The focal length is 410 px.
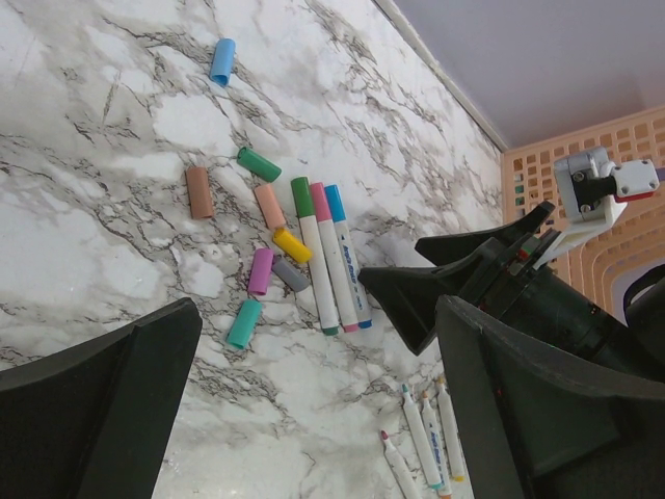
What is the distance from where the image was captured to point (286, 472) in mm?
271

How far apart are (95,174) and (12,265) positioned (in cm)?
5.8

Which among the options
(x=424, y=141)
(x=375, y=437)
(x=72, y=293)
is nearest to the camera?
(x=72, y=293)

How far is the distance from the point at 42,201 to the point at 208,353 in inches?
4.60

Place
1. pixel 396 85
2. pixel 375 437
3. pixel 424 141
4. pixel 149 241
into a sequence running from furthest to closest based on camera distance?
1. pixel 424 141
2. pixel 396 85
3. pixel 375 437
4. pixel 149 241

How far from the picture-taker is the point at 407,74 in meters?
0.48

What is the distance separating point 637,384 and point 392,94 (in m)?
0.42

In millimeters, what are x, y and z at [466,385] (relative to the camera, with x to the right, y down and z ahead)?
(38, 38, 118)

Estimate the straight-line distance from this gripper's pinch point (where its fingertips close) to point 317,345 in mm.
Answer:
167

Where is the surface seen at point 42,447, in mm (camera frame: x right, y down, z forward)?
(-50, 33, 69)

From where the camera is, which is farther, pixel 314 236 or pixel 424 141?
pixel 424 141

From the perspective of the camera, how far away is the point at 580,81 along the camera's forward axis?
1.886 ft

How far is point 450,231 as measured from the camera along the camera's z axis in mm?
503

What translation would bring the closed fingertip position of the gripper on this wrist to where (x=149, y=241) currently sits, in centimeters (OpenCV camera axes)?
(-9.6, -2.6, 7.5)

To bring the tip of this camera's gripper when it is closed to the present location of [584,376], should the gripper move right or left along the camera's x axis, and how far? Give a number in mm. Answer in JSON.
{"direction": "right", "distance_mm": 53}

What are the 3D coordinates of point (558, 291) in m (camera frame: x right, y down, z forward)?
(0.142, 0.023, 0.259)

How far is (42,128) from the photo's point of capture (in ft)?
0.63

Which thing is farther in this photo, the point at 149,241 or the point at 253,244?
the point at 253,244

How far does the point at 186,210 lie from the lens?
24.3 centimetres

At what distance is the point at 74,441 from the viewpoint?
3.05 inches

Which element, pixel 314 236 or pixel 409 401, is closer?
pixel 314 236

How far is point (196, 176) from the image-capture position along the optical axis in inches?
9.51

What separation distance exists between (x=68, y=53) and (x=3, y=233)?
0.10m

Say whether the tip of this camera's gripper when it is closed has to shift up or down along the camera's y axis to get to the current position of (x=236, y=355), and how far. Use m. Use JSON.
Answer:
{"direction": "down", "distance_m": 0.044}

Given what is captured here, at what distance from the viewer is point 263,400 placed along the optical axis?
0.27 meters

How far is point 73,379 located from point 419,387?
1.212 ft
